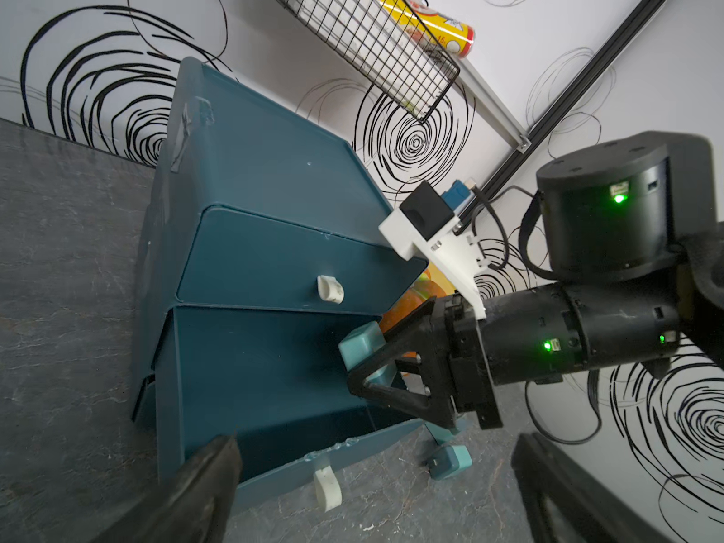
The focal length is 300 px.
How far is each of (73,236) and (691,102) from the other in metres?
1.056

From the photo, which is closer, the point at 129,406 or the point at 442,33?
the point at 129,406

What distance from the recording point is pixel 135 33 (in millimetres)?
435

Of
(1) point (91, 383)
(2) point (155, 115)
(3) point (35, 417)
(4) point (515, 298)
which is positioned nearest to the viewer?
(4) point (515, 298)

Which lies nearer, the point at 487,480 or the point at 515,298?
the point at 515,298

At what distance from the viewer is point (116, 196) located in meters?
0.424

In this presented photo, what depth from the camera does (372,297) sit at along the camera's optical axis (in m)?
0.282

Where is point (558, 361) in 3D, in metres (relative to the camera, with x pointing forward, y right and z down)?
(0.178, 0.119, 0.051)

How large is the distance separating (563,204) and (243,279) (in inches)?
7.56

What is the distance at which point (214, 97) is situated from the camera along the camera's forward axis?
243mm

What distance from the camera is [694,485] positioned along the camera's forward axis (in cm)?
51.5

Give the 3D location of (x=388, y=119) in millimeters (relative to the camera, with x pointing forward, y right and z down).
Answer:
(657, 58, -307)

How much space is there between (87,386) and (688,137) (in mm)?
435

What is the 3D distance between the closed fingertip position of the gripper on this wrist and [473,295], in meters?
0.125

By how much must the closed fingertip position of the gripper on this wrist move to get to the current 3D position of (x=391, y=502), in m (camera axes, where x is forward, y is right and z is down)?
(0.249, 0.030, 0.196)

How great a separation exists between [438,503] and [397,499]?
0.067 meters

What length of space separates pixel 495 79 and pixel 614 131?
0.304m

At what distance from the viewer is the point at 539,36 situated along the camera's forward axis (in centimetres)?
63.7

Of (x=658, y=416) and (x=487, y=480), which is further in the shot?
(x=658, y=416)

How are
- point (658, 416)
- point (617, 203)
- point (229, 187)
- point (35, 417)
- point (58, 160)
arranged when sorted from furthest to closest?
point (658, 416), point (58, 160), point (35, 417), point (229, 187), point (617, 203)

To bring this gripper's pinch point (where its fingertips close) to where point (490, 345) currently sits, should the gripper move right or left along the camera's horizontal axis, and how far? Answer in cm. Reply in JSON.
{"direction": "right", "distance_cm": 7.8}

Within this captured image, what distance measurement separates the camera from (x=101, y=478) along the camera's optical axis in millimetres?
235

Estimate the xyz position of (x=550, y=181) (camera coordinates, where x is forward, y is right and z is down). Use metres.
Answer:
(0.159, 0.102, -0.045)

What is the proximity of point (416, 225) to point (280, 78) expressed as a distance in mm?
470

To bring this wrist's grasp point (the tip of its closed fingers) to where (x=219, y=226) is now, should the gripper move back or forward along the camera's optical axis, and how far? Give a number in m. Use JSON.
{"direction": "forward", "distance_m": 0.071}

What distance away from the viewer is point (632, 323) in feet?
0.534

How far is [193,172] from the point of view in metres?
0.178
